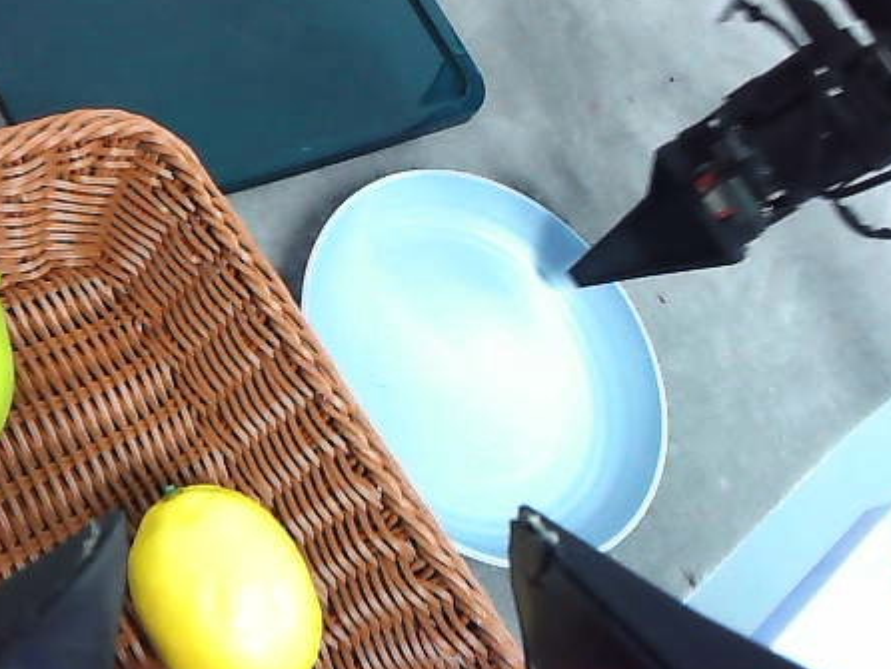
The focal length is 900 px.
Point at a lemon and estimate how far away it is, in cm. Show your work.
Location: (218, 576)
Endpoints: (151, 640), (304, 563)
Apparent size = sqrt((304 - 151)^2 + (640 - 563)^2) = 171 px
Actual size ≈ 5.5 cm
Distance from the camera = focal length * actual size / apparent size = 900 * 5.5 / 171 = 28.9 cm
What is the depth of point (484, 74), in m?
0.543
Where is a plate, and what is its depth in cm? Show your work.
Location: (508, 384)
Endpoints: (381, 180), (619, 540)
Apparent size = sqrt((619 - 381)^2 + (540 - 180)^2) = 432 px
Actual size ≈ 20.4 cm
Distance from the camera = focal length * actual size / apparent size = 900 * 20.4 / 432 = 42.5 cm
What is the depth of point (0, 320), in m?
0.289
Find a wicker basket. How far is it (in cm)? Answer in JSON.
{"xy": [174, 366], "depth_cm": 36.3}
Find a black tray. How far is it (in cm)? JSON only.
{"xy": [268, 24], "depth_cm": 47.8}
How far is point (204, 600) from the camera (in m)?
0.282
